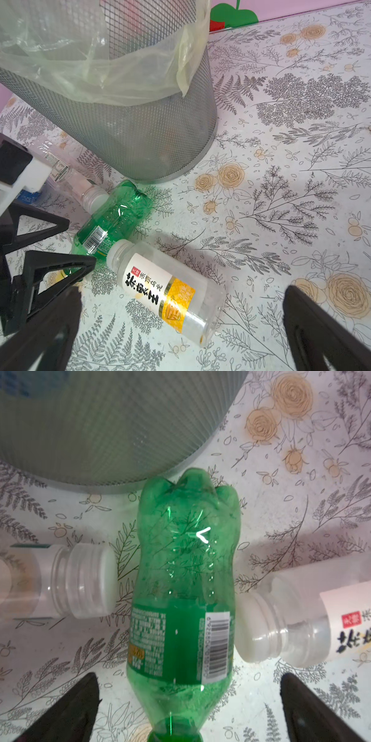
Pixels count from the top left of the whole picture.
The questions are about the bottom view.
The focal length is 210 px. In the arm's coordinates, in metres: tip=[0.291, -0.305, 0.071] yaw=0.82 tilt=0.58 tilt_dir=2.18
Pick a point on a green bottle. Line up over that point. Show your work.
Green bottle: at (182, 569)
Where the gripper would land: (189, 685)
Gap right in the image ≈ -0.003 m
Gap up in the image ≈ 0.049 m
Image right, in the arm's axes = (cos(yaw), sin(yaw)) = (cos(0.82), sin(0.82)) = (0.682, 0.731)
Image up, in the arm's axes = (-sin(yaw), cos(yaw)) = (-0.731, 0.682)
Move = gap right · image right + gap up · image up = -0.003 · (0.682, 0.731) + 0.049 · (-0.731, 0.682) = (-0.038, 0.031) m
Target = tip + move = (0.291, -0.305) + (-0.038, 0.031) = (0.253, -0.274) m
Length of the move = √((-0.038)² + 0.031²) = 0.049 m
Lined up before the move (within 0.02 m)? 0.049 ≥ 0.02, so no
